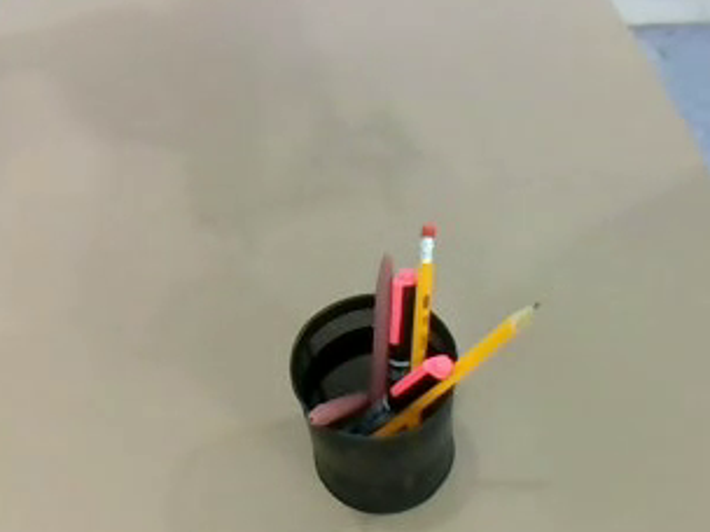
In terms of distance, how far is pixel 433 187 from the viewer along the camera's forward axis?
0.61 metres

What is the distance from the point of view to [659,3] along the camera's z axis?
2.32m

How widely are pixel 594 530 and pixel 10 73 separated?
2.112 ft

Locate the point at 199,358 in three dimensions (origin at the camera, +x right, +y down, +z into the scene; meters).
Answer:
(-0.100, 0.057, 0.538)

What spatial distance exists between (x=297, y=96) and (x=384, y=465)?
363mm

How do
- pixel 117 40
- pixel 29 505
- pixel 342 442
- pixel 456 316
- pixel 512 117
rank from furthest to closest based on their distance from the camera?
pixel 117 40 → pixel 512 117 → pixel 456 316 → pixel 29 505 → pixel 342 442

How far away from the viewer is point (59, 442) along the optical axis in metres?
0.51

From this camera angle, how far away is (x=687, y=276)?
550 mm

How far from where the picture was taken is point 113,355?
545 mm

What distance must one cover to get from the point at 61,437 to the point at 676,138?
49.9cm

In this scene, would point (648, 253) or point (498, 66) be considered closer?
point (648, 253)

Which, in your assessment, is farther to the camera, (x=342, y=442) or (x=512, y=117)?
(x=512, y=117)

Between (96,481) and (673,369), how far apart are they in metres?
0.36

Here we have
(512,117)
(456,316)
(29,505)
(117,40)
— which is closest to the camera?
(29,505)

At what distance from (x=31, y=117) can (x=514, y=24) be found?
0.43 metres

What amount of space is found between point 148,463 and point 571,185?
0.35 m

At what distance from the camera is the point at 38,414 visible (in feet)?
1.72

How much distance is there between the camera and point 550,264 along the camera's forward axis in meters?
0.56

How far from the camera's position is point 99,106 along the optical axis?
0.70 meters

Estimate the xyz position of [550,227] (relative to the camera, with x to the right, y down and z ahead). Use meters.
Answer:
(0.135, -0.029, 0.584)

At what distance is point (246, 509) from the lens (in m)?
0.47

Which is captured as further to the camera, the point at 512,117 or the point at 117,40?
the point at 117,40

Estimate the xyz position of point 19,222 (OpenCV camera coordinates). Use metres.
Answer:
(-0.260, -0.040, 0.628)
